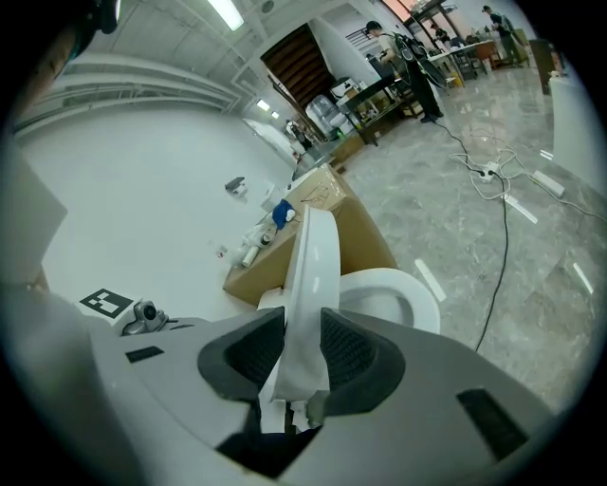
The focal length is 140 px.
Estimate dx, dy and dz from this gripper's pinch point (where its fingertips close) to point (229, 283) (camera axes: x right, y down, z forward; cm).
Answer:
(-38.5, 17.7, 59.9)

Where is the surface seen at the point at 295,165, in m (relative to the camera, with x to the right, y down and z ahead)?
(-0.225, -2.346, 4.154)

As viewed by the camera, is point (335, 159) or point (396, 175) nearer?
point (396, 175)

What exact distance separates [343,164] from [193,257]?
8.832ft

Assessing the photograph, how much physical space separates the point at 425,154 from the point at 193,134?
2561 mm

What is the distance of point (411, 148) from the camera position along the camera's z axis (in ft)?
4.207

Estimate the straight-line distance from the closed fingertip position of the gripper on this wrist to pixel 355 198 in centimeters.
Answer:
43.4

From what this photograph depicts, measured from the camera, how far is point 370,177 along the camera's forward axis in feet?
5.165

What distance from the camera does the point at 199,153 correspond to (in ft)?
3.735

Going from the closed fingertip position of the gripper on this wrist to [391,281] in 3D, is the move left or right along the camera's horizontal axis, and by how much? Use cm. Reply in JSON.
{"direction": "right", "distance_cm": 26.1}

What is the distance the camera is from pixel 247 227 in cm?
118.6

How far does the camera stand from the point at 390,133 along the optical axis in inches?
73.54

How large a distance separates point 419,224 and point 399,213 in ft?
0.694

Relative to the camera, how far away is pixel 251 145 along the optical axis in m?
2.329

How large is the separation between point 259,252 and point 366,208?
1.121 metres

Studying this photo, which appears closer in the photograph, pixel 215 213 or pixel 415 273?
pixel 415 273

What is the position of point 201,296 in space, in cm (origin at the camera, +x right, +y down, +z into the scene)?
(-53.2, 29.4, 63.2)

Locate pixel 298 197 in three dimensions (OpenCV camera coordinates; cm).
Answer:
(-2.4, -23.5, 76.3)

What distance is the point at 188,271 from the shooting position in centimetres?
63.9

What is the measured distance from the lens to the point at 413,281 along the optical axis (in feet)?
1.040

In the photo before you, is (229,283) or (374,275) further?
(229,283)

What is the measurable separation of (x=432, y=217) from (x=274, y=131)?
574.9 centimetres

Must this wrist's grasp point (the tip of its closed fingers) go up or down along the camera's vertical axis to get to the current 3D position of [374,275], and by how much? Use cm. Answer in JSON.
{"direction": "down", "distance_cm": 5.5}

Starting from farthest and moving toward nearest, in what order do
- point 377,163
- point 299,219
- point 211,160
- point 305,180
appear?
point 377,163 → point 211,160 → point 305,180 → point 299,219

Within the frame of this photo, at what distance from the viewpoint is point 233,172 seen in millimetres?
1447

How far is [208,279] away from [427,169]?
190.0 cm

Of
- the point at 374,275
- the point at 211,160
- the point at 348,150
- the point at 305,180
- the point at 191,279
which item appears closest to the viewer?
the point at 374,275
